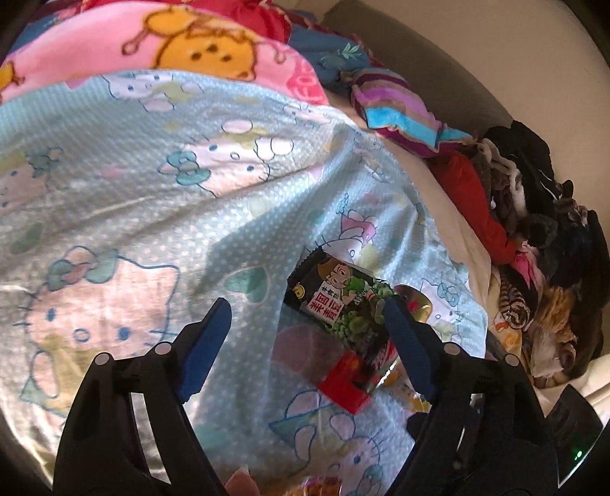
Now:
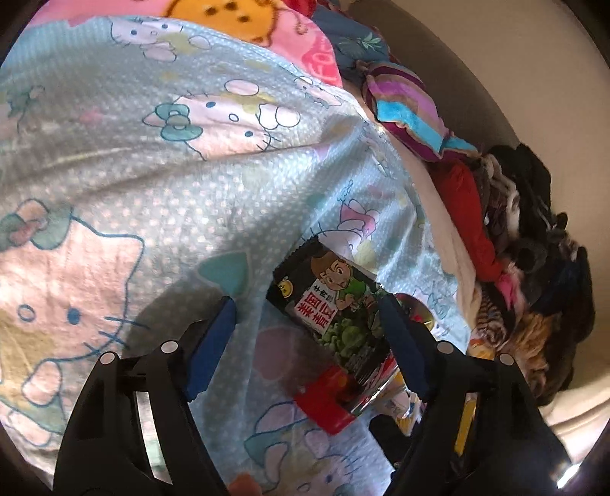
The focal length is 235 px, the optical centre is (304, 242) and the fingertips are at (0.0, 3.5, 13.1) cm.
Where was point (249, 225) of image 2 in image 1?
[261, 245]
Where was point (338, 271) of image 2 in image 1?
[340, 272]
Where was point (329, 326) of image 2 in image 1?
[338, 318]
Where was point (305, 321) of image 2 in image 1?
[317, 316]
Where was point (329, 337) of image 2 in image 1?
[338, 326]
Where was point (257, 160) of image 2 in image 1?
[260, 191]
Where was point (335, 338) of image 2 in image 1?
[343, 327]
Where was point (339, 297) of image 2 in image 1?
[343, 293]
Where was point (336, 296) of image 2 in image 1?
[341, 293]
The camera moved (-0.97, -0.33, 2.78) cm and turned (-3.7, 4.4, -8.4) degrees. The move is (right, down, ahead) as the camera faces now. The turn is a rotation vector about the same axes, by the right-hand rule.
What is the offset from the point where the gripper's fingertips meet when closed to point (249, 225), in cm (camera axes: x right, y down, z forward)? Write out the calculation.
Same point in image 1: (261, 245)
Lens distortion: small
With the camera's turn undone = (261, 245) rotated by (3.7, -4.4, 8.4) degrees = (243, 222)
Shift in x = 243 - 249 = -6 px, too small to triangulate
Estimated depth: about 13.5 cm
Right of the camera = (x - centre x) * depth / focal length = (249 - 304) * 13.5 / 235 = -3.2 cm
Down from the camera = (y - centre y) * depth / focal length = (225 - 242) * 13.5 / 235 = -1.0 cm
Offset = (right, down, depth) - fingertips = (-3.2, -1.0, 13.5) - (0.0, 3.5, 13.1) = (-3.2, -4.5, 0.4) cm
If I closed now, would that point be between the fingertips? no
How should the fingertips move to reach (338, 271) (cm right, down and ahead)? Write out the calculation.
Same point in image 1: (340, 272)
Lens distortion: small
With the camera's turn undone = (340, 272) rotated by (3.7, -4.4, 8.4) degrees = (318, 260)
Shift in x = 318 - 338 = -20 px
Pixels from centre = 318 - 304 = 14 px
Depth = (focal length * move right - pixels from centre * move ahead) / shift = (235 * (-0.97) - 14 * 2.78) / (-20) = (-227.95 - 38.92) / (-20) = -266.87 / (-20) = 13.3 cm
Right of the camera = (x - centre x) * depth / focal length = (338 - 304) * 13.3 / 235 = 1.9 cm
Down from the camera = (y - centre y) * depth / focal length = (271 - 242) * 13.3 / 235 = 1.6 cm
Offset = (right, down, depth) - fingertips = (1.9, 1.6, 13.3) - (0.0, 3.5, 13.1) = (1.9, -1.9, 0.2) cm
If I closed now, would that point be between the fingertips? maybe
